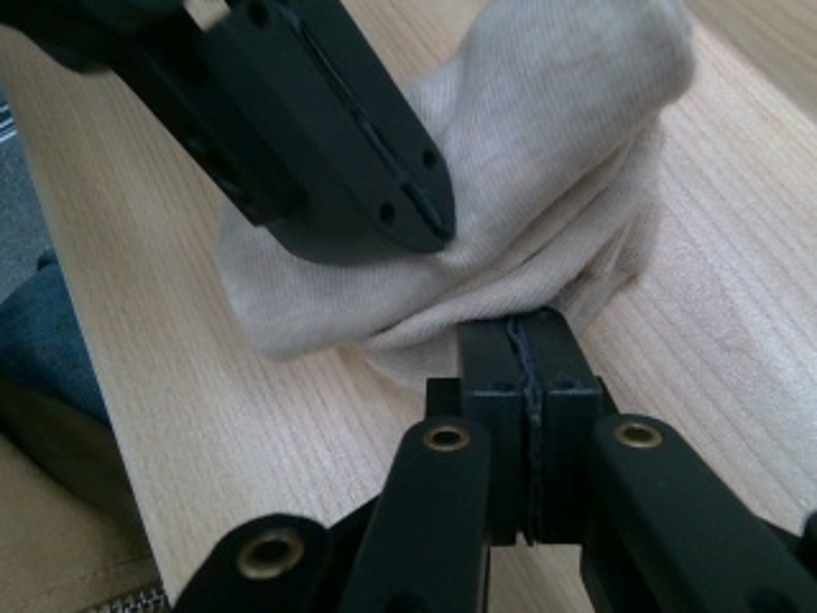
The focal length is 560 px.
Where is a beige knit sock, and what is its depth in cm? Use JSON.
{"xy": [539, 105], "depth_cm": 7.4}
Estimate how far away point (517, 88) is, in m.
0.075
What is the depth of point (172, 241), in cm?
13.9
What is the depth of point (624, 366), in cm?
11.0
